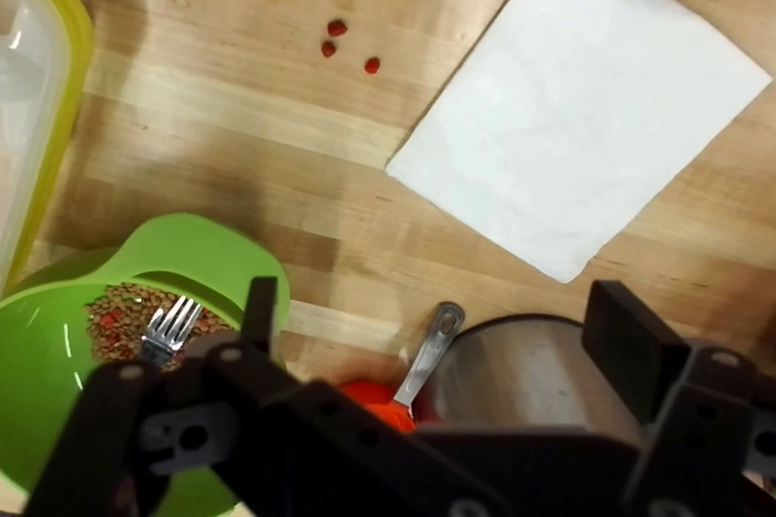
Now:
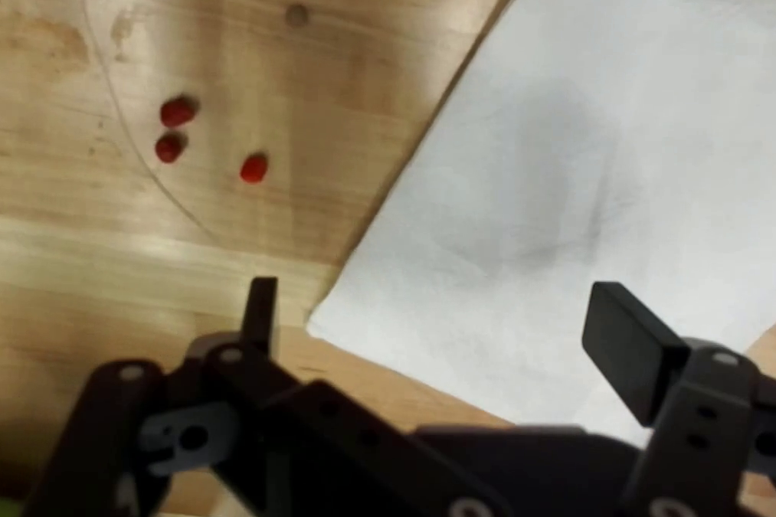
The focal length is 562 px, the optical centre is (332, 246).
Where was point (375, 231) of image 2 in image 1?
[435, 110]
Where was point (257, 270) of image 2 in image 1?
[363, 129]
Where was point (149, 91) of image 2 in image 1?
[323, 15]
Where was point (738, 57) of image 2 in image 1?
[641, 24]
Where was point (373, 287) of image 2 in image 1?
[429, 145]
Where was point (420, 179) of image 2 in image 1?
[464, 80]
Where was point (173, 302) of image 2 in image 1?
[310, 146]
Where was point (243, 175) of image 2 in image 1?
[365, 69]
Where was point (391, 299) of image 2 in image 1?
[438, 154]
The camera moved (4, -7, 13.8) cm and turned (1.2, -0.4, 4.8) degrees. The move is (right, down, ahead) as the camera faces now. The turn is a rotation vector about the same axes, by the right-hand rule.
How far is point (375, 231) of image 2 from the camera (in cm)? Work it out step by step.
Same point in image 1: (435, 110)
Lens distortion: small
With the camera's turn undone = (435, 110) rotated by (-1.2, 0.4, -4.8) degrees = (427, 114)
Disparity in y = 114 - 231 = -117 px
Pixels from centre = 114 - 246 = -132 px
Depth = (focal length · move down - pixels from centre · move ahead) / disparity = (562 · (-7) - (-132) · 13.8) / (-117) = (-3934 - (-1821.6)) / (-117) = -2112.4 / (-117) = 18.1 cm
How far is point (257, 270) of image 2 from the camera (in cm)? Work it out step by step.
Same point in image 1: (363, 129)
Lens distortion: small
With the camera's turn undone = (363, 129) rotated by (-1.2, 0.4, -4.8) degrees = (357, 139)
Disparity in y = 139 - 270 = -131 px
Pixels from centre = 139 - 246 = -107 px
Depth = (focal length · move down - pixels from centre · move ahead) / disparity = (562 · (-7) - (-107) · 13.8) / (-131) = (-3934 - (-1476.6)) / (-131) = -2457.4 / (-131) = 18.8 cm
